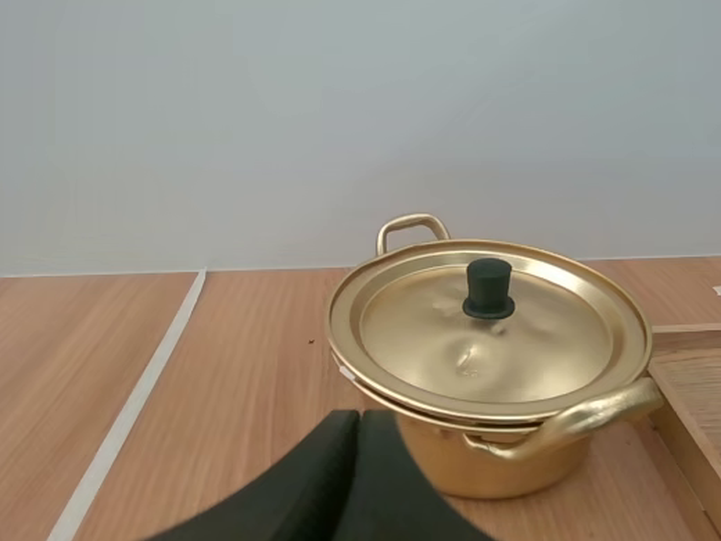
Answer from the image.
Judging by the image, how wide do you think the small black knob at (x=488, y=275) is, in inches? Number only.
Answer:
0.8
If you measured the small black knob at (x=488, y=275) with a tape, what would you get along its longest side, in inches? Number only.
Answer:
1.2
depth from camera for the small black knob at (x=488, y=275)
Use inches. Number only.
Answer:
10.7
